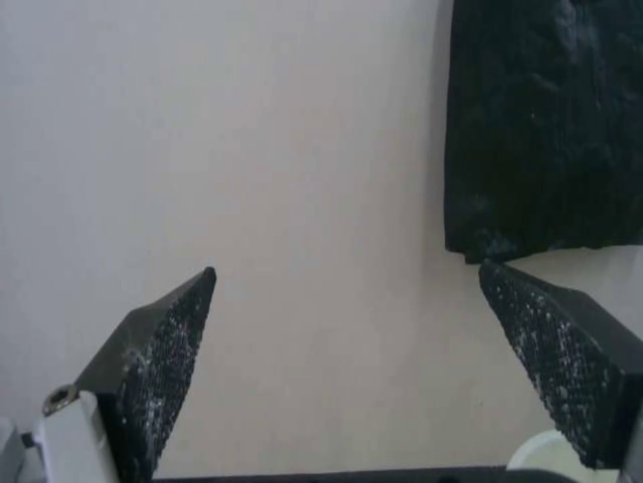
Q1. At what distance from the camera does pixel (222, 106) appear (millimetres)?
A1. 462 millimetres

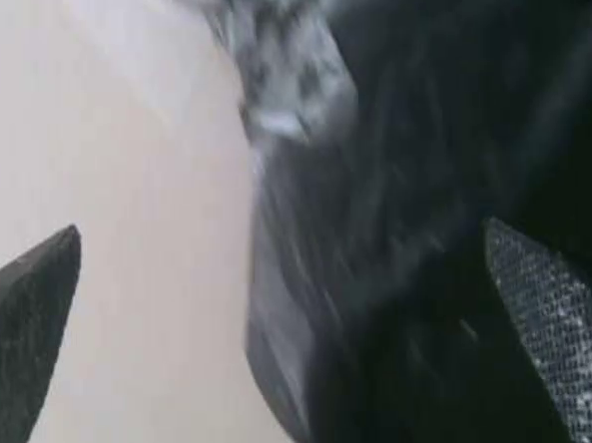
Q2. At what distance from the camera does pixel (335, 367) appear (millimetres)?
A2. 247 millimetres

